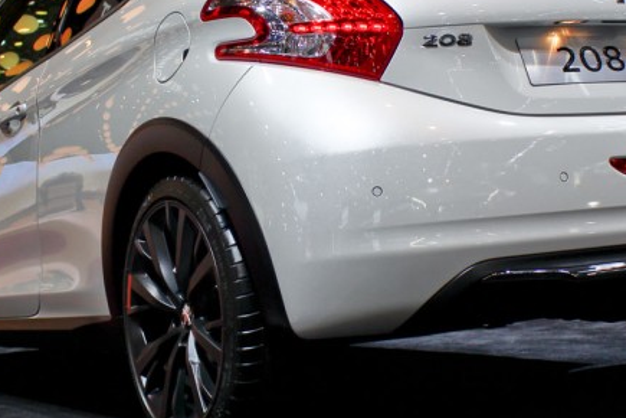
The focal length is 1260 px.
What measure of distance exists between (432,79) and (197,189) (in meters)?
0.60

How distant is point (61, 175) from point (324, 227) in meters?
1.22

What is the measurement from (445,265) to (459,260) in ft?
0.11

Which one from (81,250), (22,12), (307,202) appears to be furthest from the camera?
(22,12)

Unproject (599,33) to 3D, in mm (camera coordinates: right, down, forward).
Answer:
(657, -402, 2900)

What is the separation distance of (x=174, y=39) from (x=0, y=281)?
1350 millimetres

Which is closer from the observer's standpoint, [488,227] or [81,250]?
[488,227]

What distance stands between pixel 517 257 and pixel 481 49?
46 cm

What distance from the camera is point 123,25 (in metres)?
3.32

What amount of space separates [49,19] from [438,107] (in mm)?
1661

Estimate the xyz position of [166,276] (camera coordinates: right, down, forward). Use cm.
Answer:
(-36, 16, 310)

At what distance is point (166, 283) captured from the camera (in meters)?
3.11

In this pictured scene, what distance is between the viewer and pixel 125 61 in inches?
128

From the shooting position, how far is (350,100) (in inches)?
104

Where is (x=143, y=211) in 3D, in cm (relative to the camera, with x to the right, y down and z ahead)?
(-42, 1, 314)

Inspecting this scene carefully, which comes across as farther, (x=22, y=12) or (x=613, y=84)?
(x=22, y=12)

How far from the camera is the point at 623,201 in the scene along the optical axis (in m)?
2.81

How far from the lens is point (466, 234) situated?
2673mm

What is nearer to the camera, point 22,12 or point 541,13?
point 541,13

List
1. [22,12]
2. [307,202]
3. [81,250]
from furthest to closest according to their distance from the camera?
[22,12]
[81,250]
[307,202]

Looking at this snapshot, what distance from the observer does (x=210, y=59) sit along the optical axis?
9.43 ft

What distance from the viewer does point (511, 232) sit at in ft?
8.89

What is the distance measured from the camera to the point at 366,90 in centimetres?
267
